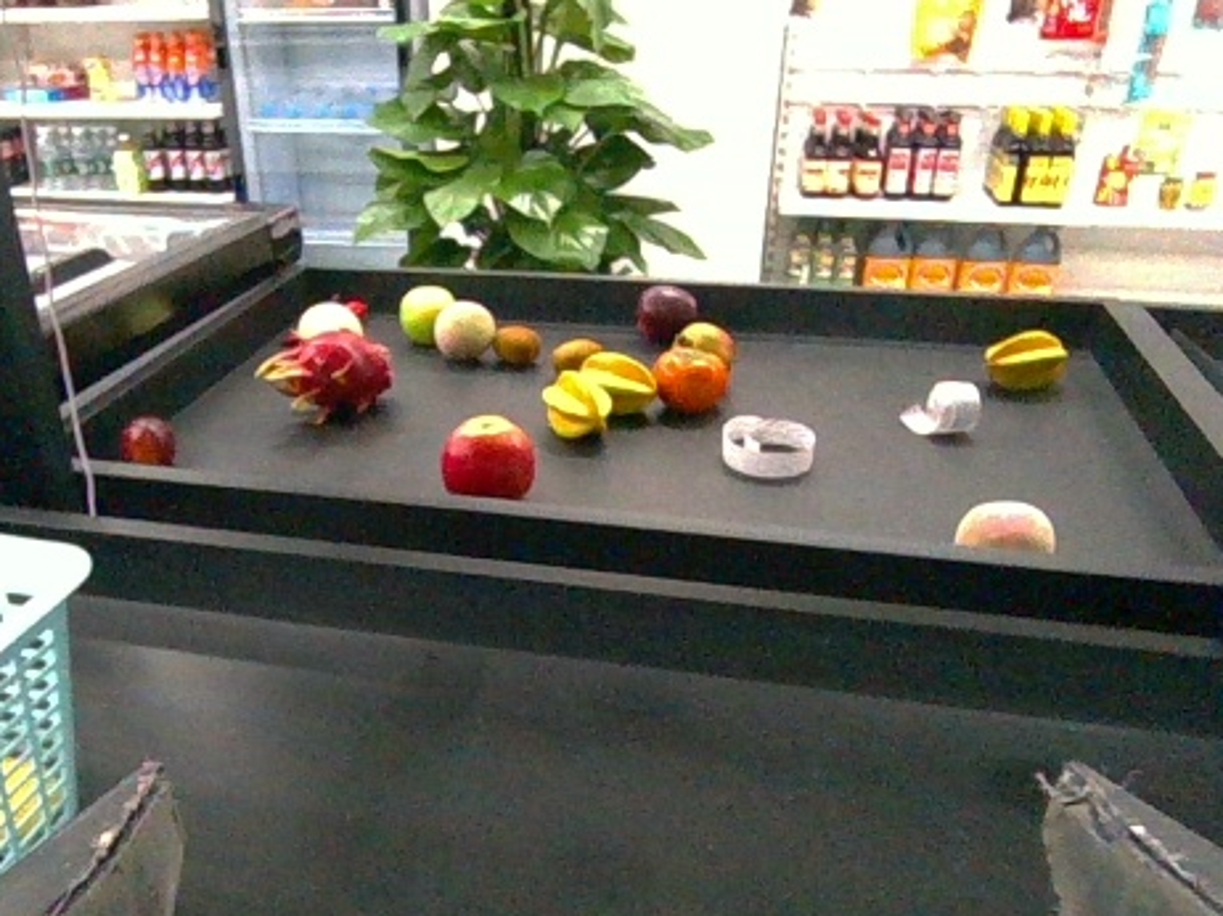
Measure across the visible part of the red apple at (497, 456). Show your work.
Actual span ~ 9.5 cm
Opposite edges: (443, 452), (535, 460)
Span in the image = sqrt((535 - 443)**2 + (460 - 452)**2) = 92 px
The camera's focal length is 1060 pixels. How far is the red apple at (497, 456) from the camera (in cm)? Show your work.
Depth = focal length * actual span / span in the image = 1060 * 9.5 / 92 = 109.5 cm
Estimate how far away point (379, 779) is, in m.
0.723
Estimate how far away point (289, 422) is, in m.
1.289
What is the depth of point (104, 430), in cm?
117.2
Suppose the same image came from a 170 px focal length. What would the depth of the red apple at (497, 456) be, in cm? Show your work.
Depth = focal length * actual span / span in the image = 170 * 9.5 / 92 = 17.6 cm
